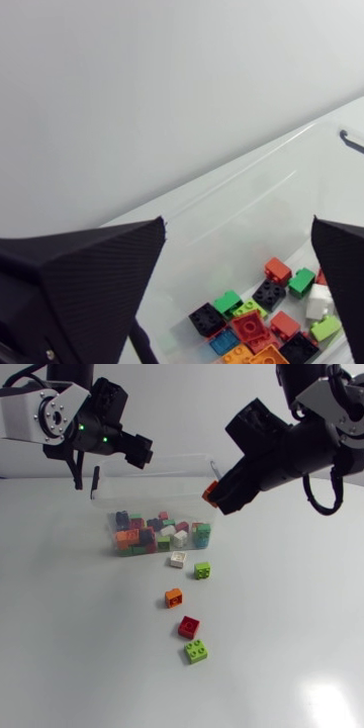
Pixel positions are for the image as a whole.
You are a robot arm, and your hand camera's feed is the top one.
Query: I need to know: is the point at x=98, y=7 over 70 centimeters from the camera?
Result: no
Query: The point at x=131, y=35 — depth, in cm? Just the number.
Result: 36.4
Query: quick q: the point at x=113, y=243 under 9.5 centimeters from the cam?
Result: yes
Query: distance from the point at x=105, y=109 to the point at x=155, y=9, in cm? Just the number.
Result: 18.4
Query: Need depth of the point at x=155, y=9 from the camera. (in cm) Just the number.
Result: 34.8
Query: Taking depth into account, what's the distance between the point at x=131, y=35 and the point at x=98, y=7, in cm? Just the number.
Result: 7.5
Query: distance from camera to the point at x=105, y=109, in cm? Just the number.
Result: 42.4
